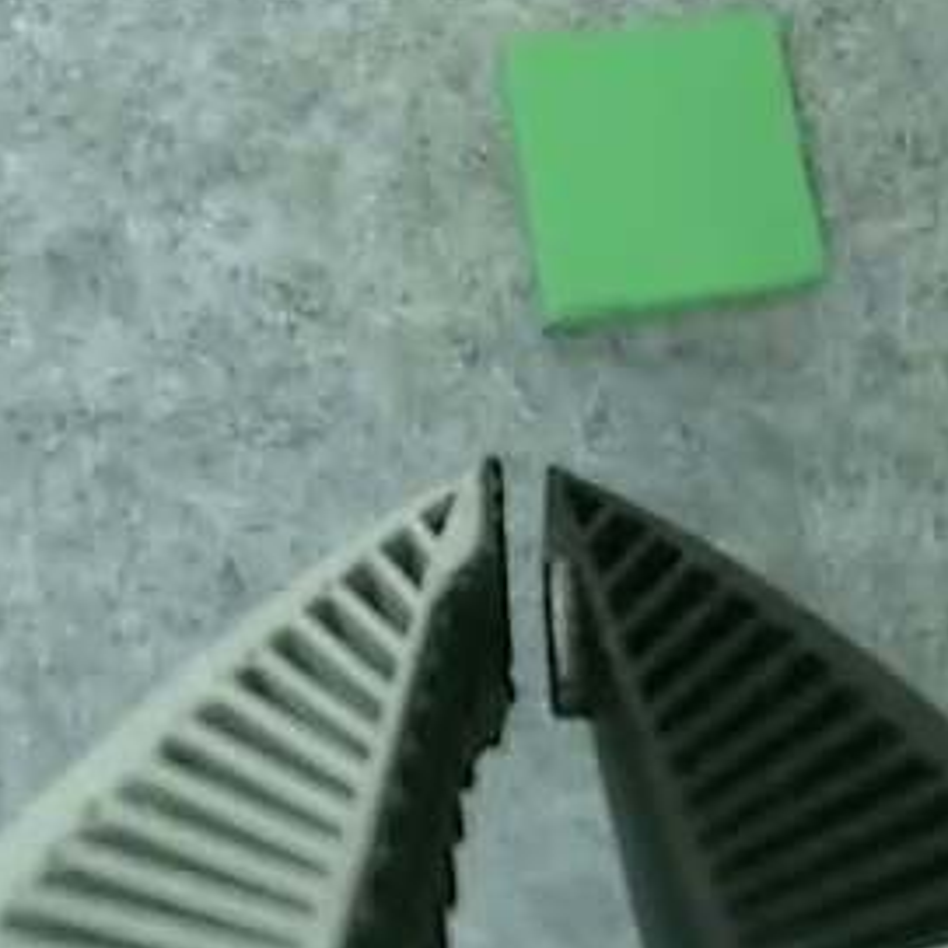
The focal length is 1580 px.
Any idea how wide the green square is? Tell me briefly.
Something like 3.2 cm.
